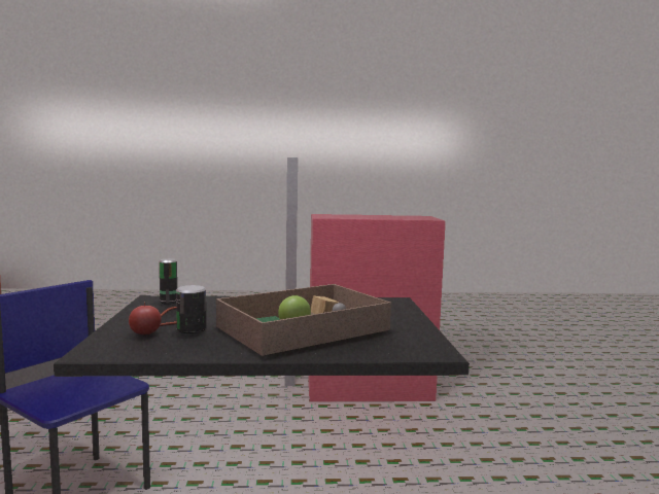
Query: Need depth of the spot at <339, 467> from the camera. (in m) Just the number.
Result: 2.42
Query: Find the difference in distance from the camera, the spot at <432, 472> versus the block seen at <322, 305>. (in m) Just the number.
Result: 0.93
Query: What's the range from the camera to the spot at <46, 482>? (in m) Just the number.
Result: 2.26
